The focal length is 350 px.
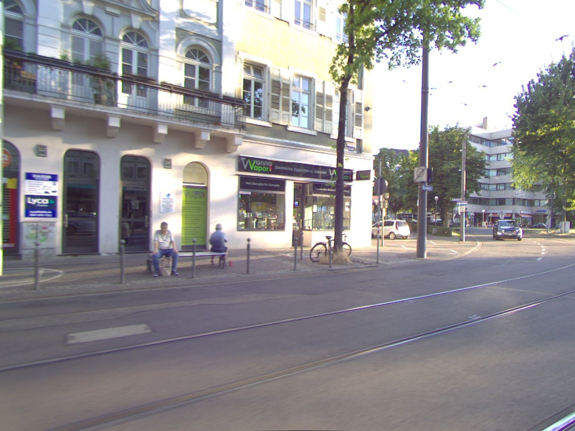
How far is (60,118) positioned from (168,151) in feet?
10.7

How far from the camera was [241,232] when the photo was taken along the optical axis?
14570mm

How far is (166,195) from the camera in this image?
42.8ft

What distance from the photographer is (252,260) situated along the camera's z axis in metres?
11.3

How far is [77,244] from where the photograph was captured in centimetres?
1199

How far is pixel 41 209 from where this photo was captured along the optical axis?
11.2m

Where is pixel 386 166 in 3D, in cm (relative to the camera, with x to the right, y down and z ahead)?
(906, -429, 3185)

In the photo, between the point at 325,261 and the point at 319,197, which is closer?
the point at 325,261

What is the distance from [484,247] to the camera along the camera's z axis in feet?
62.2

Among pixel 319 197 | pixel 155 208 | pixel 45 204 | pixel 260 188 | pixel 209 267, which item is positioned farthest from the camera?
pixel 319 197

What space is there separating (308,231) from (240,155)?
4637 millimetres

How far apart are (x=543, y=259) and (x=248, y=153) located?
40.0 feet

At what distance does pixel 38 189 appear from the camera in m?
11.1

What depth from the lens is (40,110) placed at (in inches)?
438

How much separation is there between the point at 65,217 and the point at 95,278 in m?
4.70

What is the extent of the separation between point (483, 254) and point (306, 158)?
871cm

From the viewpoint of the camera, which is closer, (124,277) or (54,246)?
(124,277)

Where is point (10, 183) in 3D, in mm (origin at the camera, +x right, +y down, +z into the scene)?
(-8285, -910, 11050)

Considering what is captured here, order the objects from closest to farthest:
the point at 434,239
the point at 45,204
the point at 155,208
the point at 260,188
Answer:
the point at 45,204, the point at 155,208, the point at 260,188, the point at 434,239

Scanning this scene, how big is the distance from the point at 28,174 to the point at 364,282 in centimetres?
1028

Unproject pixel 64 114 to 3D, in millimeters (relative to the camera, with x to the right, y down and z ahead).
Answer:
(-6946, -3038, 11432)

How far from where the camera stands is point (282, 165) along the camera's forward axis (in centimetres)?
1538

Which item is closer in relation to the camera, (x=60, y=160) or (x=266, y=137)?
(x=60, y=160)
